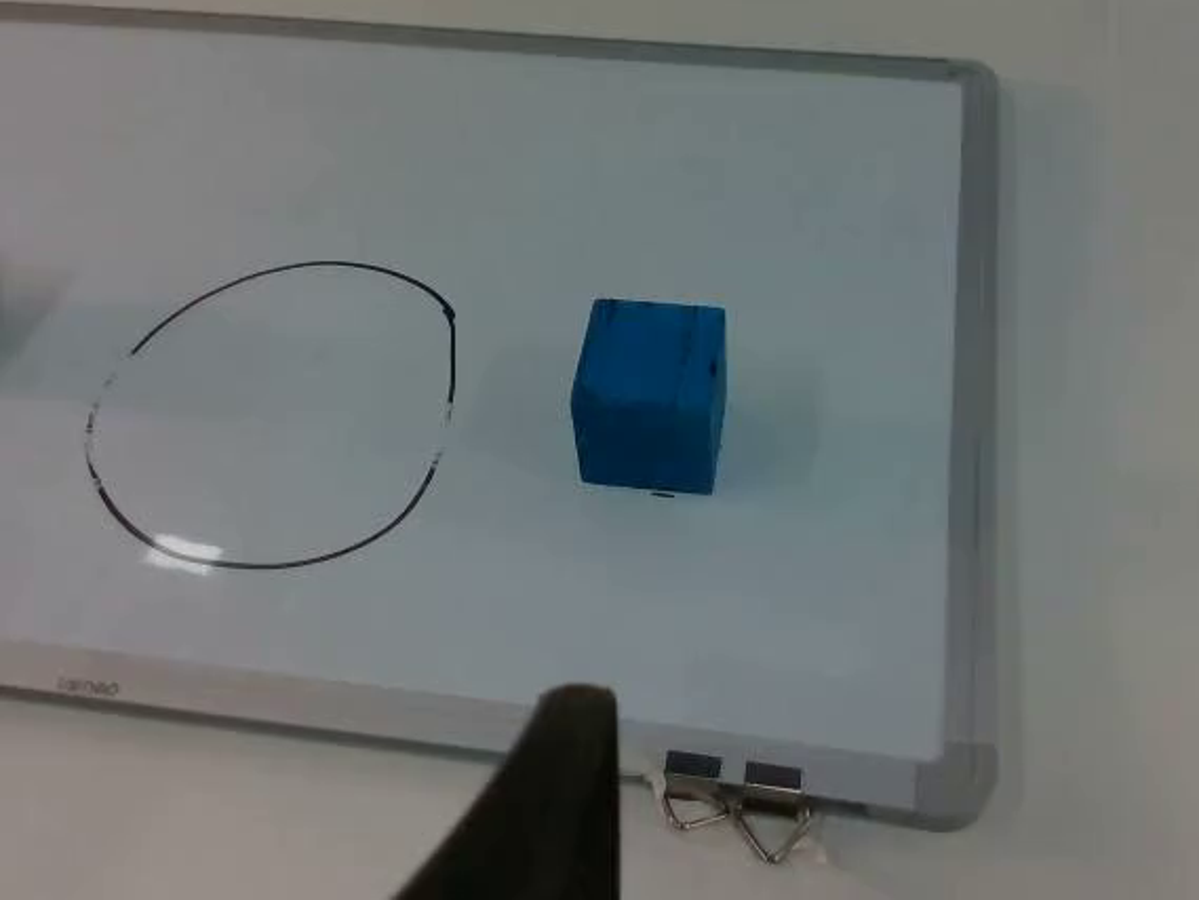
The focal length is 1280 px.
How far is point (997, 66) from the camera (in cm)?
64.5
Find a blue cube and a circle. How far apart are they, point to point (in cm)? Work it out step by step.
Blue cube: pixel (647, 393), depth: about 43.6 cm
Circle: pixel (264, 435), depth: about 49.9 cm
Offset in the image plane: about 15.0 cm
Depth offset = 49.9 - 43.6 = 6.3 cm
Total distance = sqrt(offset in the image plane^2 + depth offset^2) = sqrt(15.0^2 + 6.3^2) = 16.3 cm
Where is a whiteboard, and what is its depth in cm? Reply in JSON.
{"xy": [475, 188], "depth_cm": 59.1}
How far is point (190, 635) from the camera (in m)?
0.441
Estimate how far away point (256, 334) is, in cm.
53.5
